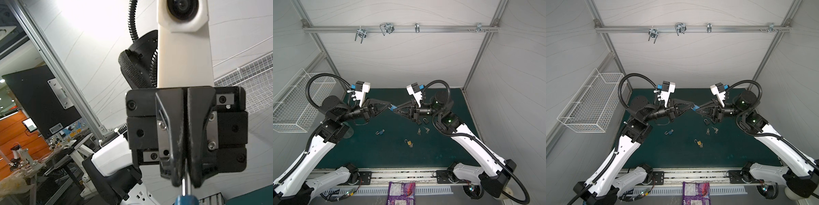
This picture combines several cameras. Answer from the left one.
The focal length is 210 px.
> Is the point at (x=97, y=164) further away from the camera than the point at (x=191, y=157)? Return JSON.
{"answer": true}
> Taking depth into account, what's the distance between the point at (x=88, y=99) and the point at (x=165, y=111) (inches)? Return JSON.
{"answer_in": 26.6}
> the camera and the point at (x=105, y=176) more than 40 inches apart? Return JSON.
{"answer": false}
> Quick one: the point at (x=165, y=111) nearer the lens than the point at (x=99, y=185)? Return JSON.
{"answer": true}
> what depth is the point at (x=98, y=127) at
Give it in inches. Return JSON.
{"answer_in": 31.4}
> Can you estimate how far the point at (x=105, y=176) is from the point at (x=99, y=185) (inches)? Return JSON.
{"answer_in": 1.0}
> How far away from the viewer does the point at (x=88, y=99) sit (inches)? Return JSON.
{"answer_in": 30.9}
